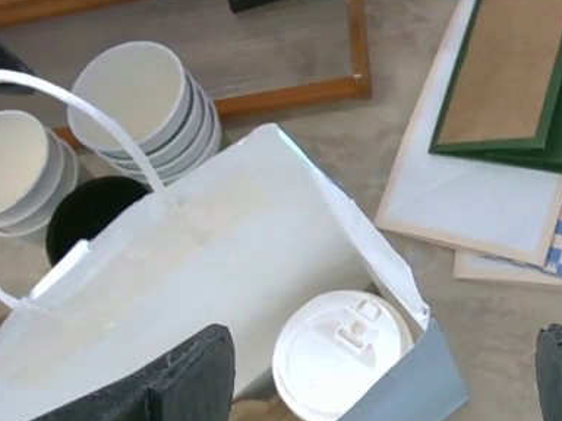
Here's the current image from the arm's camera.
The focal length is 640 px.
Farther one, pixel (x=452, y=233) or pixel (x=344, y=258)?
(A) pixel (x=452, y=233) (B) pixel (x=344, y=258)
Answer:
(A)
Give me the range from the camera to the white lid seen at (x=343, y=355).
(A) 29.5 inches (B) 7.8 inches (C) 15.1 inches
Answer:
(C)
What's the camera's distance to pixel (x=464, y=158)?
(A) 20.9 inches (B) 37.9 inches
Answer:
(A)
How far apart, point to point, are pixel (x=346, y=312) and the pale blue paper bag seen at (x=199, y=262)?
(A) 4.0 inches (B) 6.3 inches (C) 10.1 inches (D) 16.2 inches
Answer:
(A)
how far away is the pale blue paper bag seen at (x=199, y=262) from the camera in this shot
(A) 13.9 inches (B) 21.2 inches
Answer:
(A)
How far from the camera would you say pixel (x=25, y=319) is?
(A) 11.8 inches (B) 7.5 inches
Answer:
(A)
